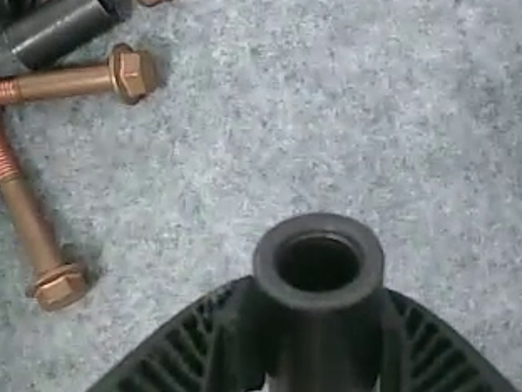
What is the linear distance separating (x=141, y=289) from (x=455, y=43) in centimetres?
13.6

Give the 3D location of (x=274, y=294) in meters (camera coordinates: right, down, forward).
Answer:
(0.002, 0.014, 0.111)

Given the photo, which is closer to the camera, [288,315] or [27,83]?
[288,315]

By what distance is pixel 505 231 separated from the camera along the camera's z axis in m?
0.240

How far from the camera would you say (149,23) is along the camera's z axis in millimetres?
270

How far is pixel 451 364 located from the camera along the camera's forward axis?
10.7 centimetres

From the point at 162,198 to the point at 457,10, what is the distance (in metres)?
0.119

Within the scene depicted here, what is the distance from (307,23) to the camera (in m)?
0.258

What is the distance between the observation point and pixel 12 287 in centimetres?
27.7

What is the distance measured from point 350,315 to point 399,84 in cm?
15.4

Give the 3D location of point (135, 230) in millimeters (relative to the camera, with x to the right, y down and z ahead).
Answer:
(-43, 12, 268)

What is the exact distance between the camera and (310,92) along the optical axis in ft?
0.842

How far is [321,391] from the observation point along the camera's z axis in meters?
0.120

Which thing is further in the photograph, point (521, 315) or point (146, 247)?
point (146, 247)

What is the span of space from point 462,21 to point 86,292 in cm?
15.8

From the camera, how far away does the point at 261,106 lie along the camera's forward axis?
0.853 feet
